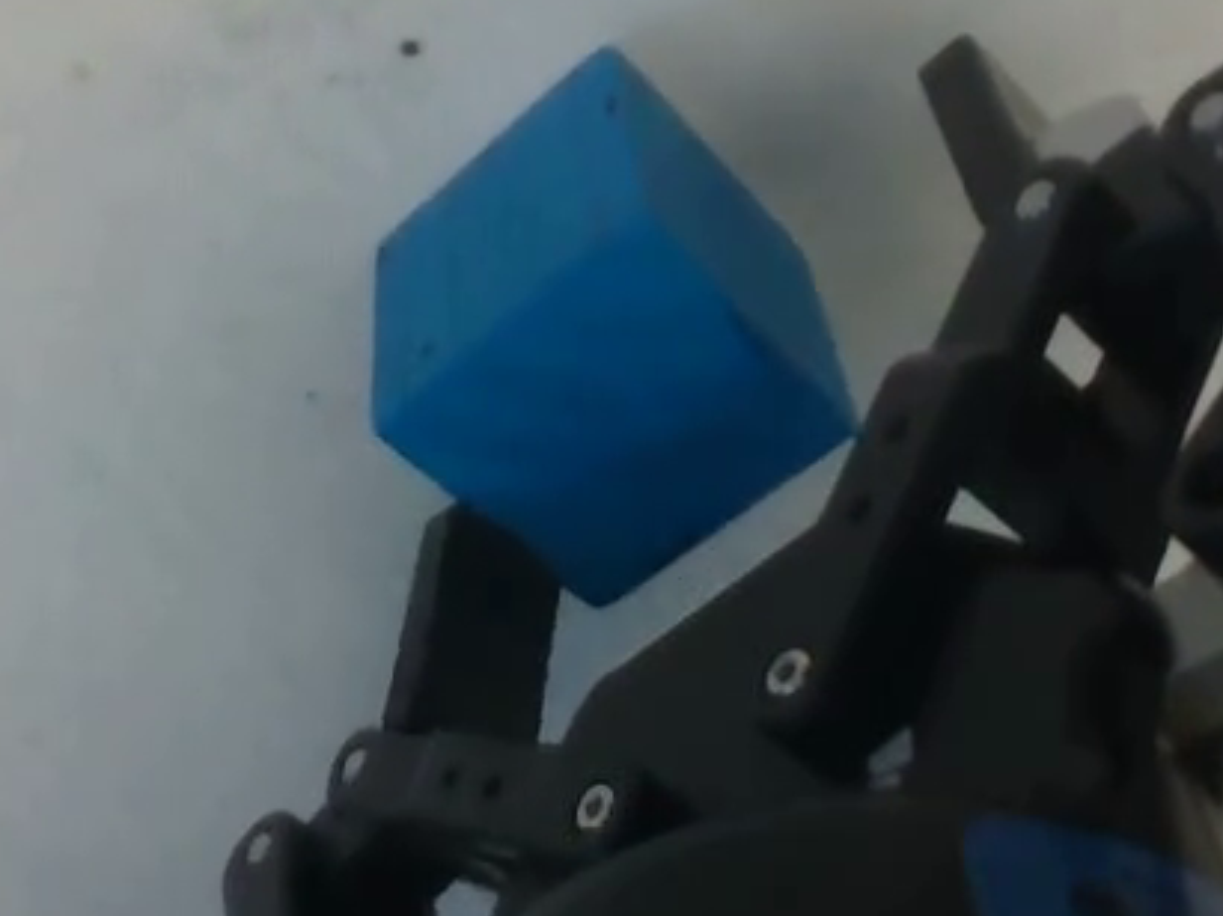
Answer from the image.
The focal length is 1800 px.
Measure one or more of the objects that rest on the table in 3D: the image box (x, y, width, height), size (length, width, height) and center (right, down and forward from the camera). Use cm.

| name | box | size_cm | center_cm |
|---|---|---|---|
| blue cube | [372, 51, 482, 553] | [4.8, 4.6, 6.0] | [-0.2, -2.3, 26.1] |

